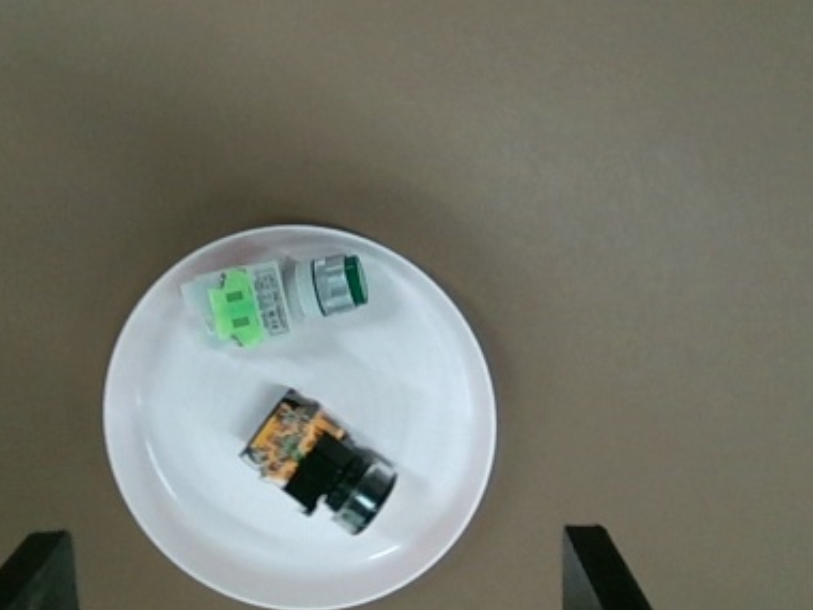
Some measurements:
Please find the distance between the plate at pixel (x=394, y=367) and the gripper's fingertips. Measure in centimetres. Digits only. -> 23.2
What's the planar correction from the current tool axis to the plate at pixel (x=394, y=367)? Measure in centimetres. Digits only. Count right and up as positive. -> 2.3, -2.7
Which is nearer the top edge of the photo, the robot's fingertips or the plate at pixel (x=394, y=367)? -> the plate at pixel (x=394, y=367)
